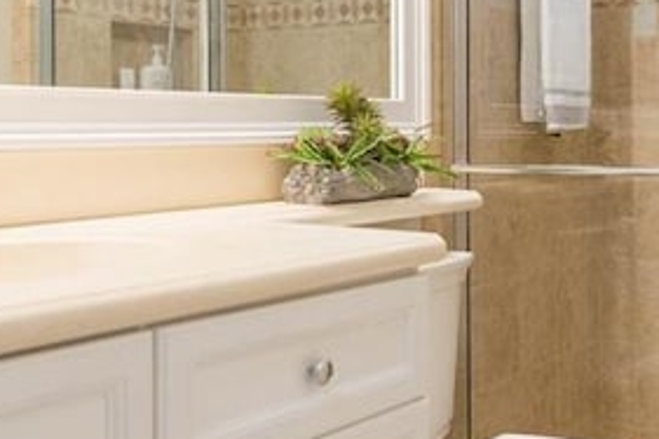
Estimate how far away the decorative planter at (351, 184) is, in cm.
173.4
